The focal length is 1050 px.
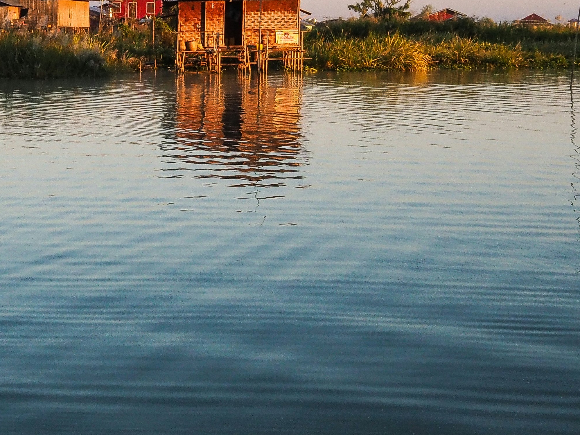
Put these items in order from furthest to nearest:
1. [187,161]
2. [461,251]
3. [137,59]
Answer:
[137,59], [187,161], [461,251]

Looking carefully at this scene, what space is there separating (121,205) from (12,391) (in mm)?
4926

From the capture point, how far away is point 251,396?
14.8 ft

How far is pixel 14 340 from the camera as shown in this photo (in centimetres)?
511

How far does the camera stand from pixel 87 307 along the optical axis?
5807 mm

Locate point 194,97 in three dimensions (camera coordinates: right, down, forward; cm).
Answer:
(-237, -300, 2599)

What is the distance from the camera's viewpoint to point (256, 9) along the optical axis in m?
43.4

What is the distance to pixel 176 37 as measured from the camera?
45.5 m

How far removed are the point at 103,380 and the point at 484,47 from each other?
48.5 meters

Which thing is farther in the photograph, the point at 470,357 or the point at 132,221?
the point at 132,221

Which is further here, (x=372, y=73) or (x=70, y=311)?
(x=372, y=73)

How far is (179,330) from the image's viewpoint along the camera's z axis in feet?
17.8

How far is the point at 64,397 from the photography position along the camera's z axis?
14.3 feet

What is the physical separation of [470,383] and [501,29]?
61.0 m

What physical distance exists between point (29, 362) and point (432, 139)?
37.9 feet

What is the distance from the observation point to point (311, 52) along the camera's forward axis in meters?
46.6

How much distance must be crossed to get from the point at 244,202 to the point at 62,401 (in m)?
5.39

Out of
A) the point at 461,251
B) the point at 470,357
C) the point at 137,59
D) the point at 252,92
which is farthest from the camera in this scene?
the point at 137,59

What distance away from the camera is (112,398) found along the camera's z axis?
4404 millimetres

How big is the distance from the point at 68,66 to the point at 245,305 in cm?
2880

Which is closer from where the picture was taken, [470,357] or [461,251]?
[470,357]

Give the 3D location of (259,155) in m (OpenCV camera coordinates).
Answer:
(-0.39, -0.80, 13.60)

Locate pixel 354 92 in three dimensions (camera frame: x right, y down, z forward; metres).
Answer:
(1.78, -3.48, 29.29)
